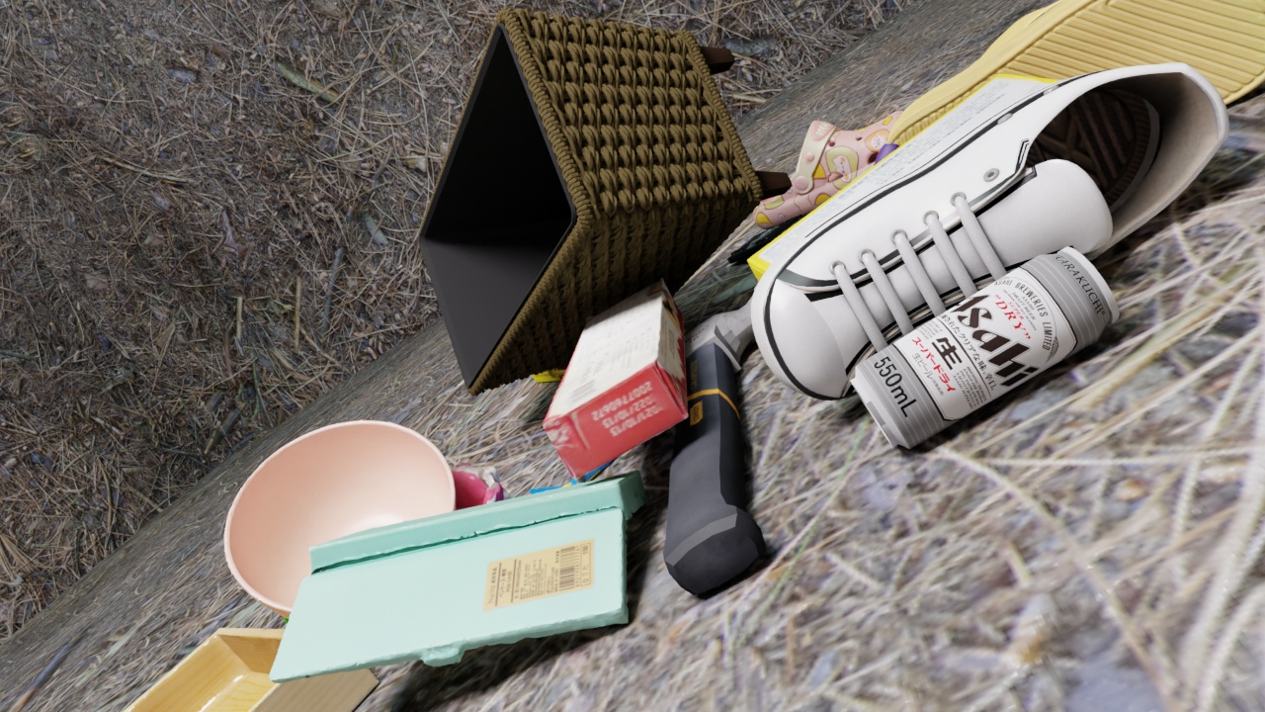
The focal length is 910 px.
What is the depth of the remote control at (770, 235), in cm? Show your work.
Edge pixels: (733, 264), (802, 215)
Physical span across the line of sight ≈ 8.3 cm
Apparent span = √((802 − 733)² + (264 − 215)²) = 85 px
Distance = focal length × physical span / apparent span = 910 × 8.3 / 85 = 88.9 cm
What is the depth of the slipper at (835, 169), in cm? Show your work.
Edge pixels: (758, 225), (900, 112)
Physical span across the line of sight ≈ 18.2 cm
Apparent span = √((900 − 758)² + (225 − 112)²) = 181 px
Distance = focal length × physical span / apparent span = 910 × 18.2 / 181 = 91.5 cm
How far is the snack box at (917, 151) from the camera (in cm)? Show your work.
Edge pixels: (748, 263), (1027, 77)
Physical span across the line of sight ≈ 19.6 cm
Apparent span = √((1027 − 748)² + (263 − 77)²) = 335 px
Distance = focal length × physical span / apparent span = 910 × 19.6 / 335 = 53.2 cm
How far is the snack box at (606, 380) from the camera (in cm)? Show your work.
Edge pixels: (542, 422), (685, 342)
Physical span across the line of sight ≈ 10.9 cm
Apparent span = √((685 − 542)² + (422 − 342)²) = 164 px
Distance = focal length × physical span / apparent span = 910 × 10.9 / 164 = 60.5 cm
